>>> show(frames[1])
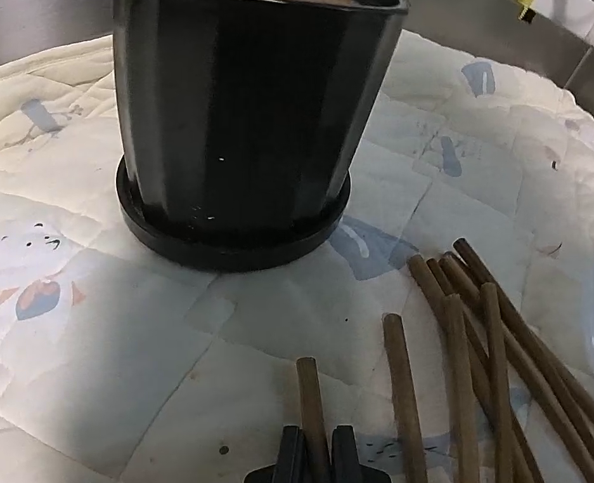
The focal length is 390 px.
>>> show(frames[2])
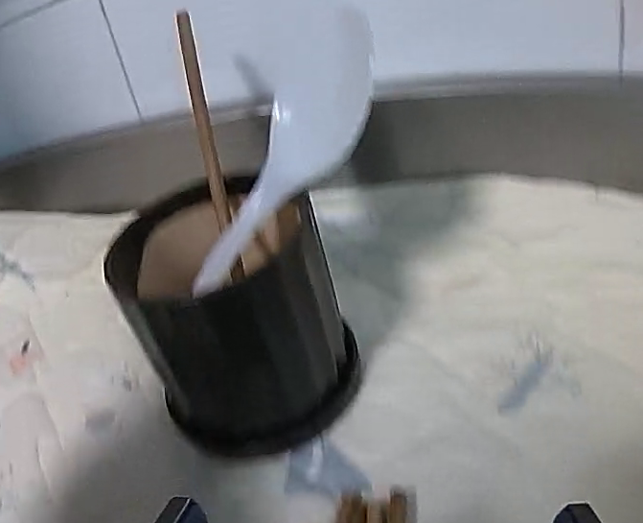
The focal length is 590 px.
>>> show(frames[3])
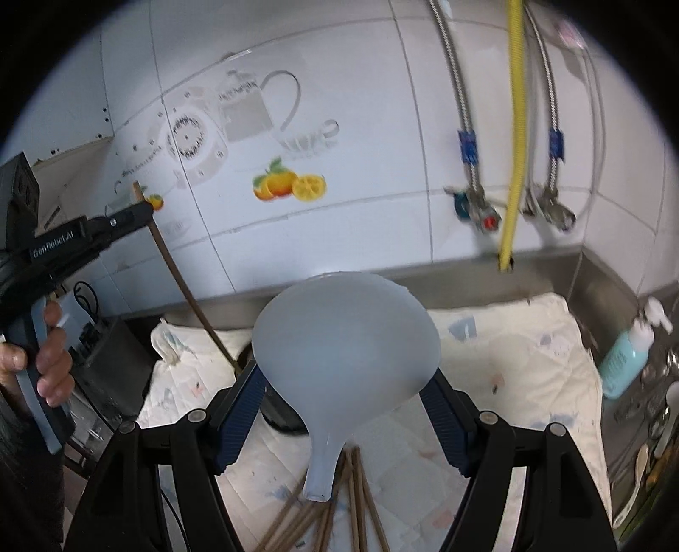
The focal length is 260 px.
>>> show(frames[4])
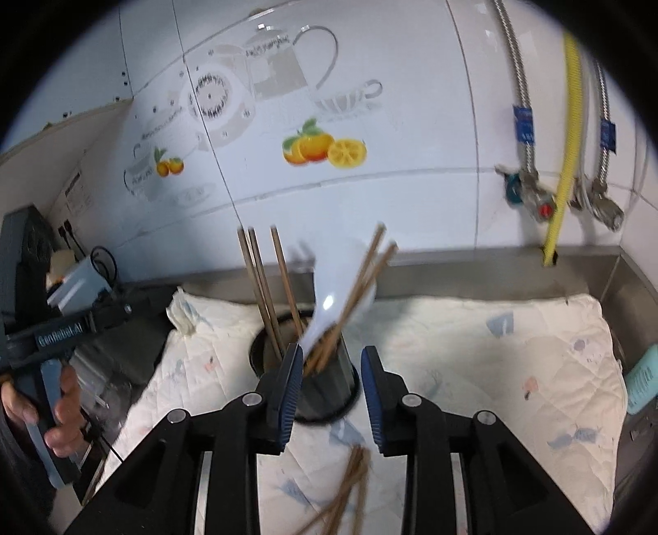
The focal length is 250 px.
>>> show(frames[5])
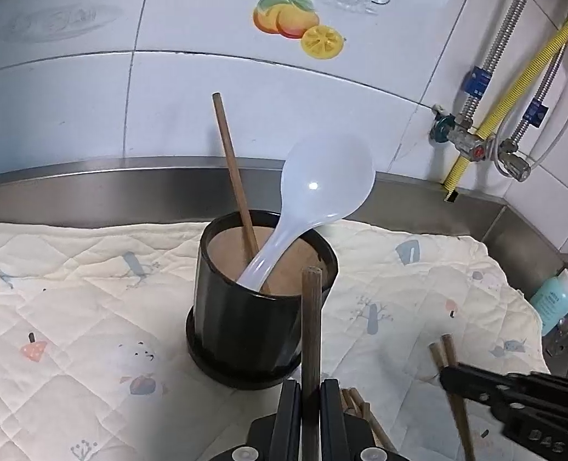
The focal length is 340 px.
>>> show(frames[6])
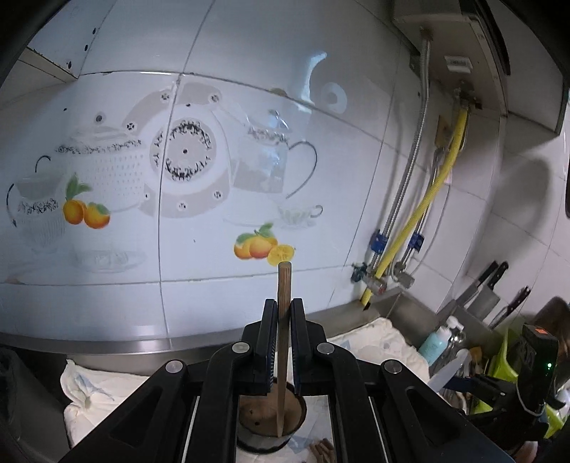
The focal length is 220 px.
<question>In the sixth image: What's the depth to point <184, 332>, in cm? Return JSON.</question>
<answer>{"answer_cm": 30.4}</answer>
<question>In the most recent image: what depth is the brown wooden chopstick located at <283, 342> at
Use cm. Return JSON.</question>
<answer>{"answer_cm": 11.7}</answer>
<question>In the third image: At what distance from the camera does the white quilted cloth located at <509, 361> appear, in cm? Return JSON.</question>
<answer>{"answer_cm": 31.9}</answer>
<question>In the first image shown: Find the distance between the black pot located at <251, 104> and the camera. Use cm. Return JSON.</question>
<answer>{"answer_cm": 11.0}</answer>
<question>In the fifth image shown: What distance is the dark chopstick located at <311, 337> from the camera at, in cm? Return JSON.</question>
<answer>{"answer_cm": 11.9}</answer>
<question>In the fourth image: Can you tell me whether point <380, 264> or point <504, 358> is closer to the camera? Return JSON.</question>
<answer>{"answer": "point <380, 264>"}</answer>
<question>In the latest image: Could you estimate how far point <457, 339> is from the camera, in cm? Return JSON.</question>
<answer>{"answer_cm": 56.9}</answer>
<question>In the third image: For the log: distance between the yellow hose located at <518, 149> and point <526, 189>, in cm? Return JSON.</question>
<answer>{"answer_cm": 7.3}</answer>
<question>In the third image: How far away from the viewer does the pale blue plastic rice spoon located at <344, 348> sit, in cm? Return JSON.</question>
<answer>{"answer_cm": 10.2}</answer>
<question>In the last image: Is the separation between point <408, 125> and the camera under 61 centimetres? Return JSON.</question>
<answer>{"answer": true}</answer>
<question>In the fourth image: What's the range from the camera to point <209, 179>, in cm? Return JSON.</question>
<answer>{"answer_cm": 31.5}</answer>
